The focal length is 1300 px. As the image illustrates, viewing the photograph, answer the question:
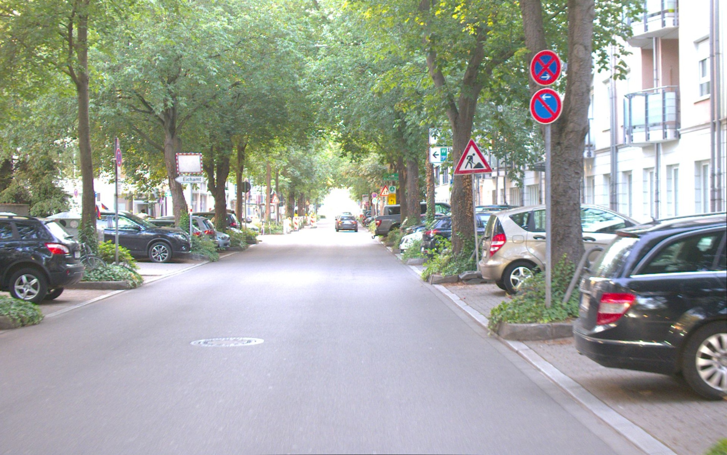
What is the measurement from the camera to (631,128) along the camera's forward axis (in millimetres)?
40506

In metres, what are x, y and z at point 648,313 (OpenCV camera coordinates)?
(2.23, 0.69, 10.07)

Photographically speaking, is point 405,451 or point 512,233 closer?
point 405,451

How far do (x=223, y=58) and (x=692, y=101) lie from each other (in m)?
14.1

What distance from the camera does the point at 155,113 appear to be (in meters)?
45.6

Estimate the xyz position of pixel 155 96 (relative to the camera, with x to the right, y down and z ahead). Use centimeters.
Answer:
(-696, -425, 4393)

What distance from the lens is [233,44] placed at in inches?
1628

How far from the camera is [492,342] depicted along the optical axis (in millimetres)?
14598

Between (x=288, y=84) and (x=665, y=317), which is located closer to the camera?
(x=665, y=317)

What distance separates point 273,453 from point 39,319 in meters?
11.6

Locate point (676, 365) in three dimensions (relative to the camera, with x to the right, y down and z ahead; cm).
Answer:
(246, 110, 1013)

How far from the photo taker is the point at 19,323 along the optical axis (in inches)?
703

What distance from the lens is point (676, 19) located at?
1308 inches

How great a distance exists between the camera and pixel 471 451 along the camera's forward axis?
7.94 metres

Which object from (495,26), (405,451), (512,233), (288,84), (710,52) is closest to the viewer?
(405,451)

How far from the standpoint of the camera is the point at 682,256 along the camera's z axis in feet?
33.3

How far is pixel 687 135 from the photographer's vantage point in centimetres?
3359

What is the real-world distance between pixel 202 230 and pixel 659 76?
54.4 feet

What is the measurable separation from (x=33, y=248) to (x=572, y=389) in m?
14.7

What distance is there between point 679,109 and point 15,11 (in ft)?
54.2

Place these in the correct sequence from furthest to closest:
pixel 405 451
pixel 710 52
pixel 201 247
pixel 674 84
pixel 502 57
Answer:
pixel 201 247 > pixel 674 84 > pixel 710 52 > pixel 502 57 > pixel 405 451

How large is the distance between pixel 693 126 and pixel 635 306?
23849mm

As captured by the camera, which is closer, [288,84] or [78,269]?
[78,269]
